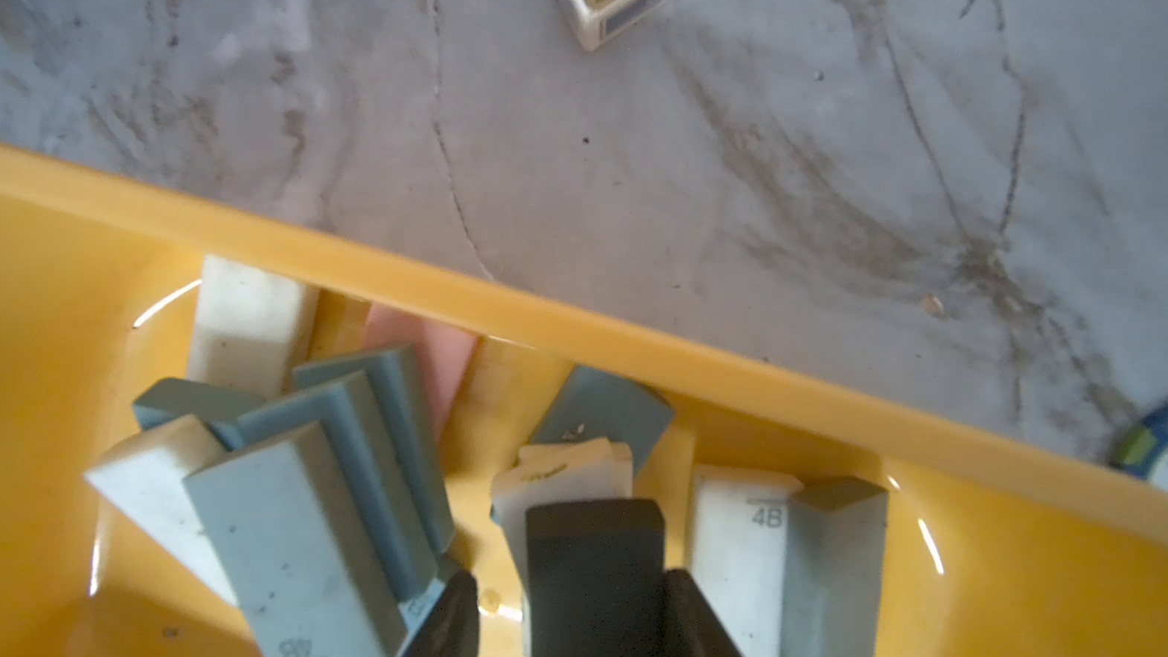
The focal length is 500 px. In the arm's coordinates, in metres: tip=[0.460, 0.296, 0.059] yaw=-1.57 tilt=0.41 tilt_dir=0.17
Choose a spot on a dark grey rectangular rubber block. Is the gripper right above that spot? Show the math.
Dark grey rectangular rubber block: at (595, 626)
Where the gripper would land: (575, 599)
Gap right in the image ≈ 0.004 m
Gap up in the image ≈ -0.001 m
Image right, in the arm's axes = (cos(yaw), sin(yaw)) = (cos(-1.57), sin(-1.57)) = (0.001, -1.000)
Image up, in the arm's axes = (-sin(yaw), cos(yaw)) = (1.000, 0.001)
Move = gap right × image right + gap up × image up = 0.004 × (0.001, -1.000) + (-0.001) × (1.000, 0.001) = (-0.001, -0.004) m
Target = tip + move = (0.460, 0.296) + (-0.001, -0.004) = (0.459, 0.292) m
Length of the move = √((-0.001)² + (-0.004)²) = 0.004 m
Lined up (within 0.02 m)? 0.004 < 0.02, so yes
